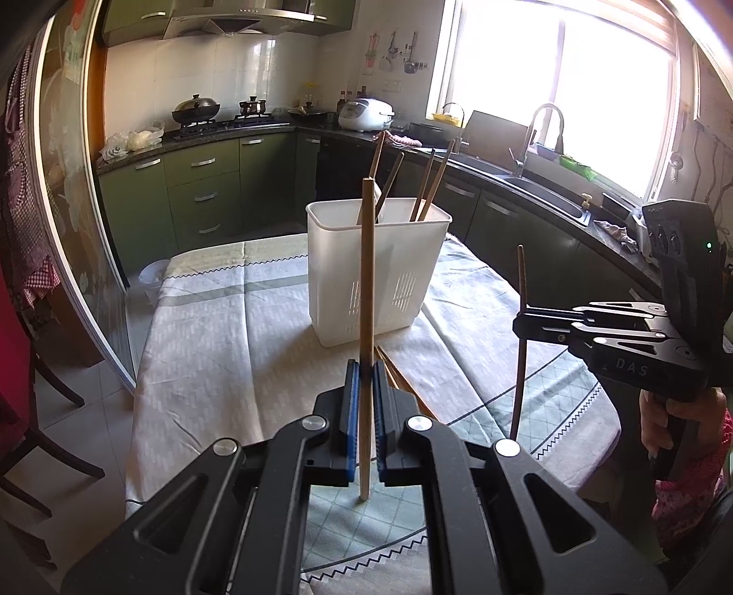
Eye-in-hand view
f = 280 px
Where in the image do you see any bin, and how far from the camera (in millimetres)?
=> (403, 256), 278 mm
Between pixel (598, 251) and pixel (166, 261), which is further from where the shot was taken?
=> Pixel (166, 261), I'd say.
